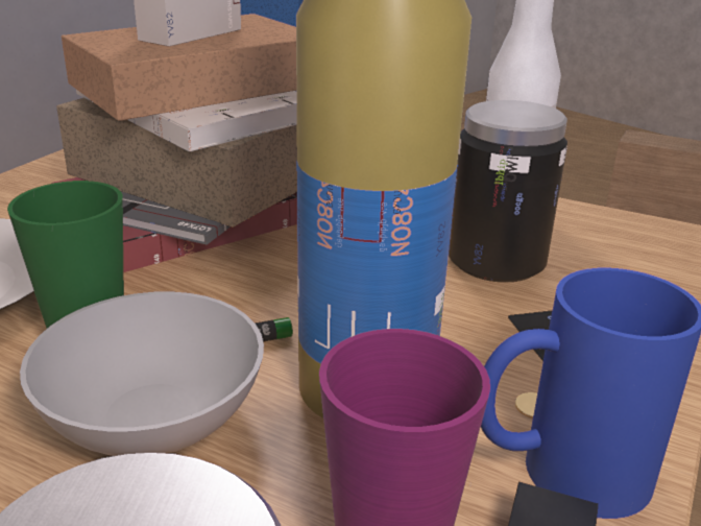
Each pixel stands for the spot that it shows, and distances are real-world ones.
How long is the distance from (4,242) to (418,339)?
440 millimetres

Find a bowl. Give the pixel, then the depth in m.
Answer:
(143, 372), 0.483 m

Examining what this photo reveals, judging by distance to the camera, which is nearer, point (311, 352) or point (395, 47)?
point (395, 47)

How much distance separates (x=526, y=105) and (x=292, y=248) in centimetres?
22.7

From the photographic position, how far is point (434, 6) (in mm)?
348

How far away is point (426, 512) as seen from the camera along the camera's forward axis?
1.014 feet

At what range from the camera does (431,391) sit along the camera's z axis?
347mm

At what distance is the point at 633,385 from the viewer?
0.36 metres

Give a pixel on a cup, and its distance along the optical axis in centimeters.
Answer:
(72, 248), 45.7 centimeters

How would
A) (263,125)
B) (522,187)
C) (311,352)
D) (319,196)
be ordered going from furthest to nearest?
(263,125), (522,187), (311,352), (319,196)

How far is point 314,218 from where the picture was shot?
0.40m

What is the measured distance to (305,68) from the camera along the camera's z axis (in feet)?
1.22

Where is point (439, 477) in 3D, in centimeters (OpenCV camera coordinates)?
(3.5, 8.5, 29.9)

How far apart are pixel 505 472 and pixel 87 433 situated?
0.23 metres

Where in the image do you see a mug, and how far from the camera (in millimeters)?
[603,386], 362 millimeters

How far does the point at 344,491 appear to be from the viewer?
31.6 cm

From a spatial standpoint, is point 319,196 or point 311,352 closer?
point 319,196

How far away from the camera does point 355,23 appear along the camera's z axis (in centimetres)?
34.4

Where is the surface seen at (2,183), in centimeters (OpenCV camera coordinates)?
(-36.9, -8.5, 77.5)

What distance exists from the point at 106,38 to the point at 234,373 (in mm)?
344
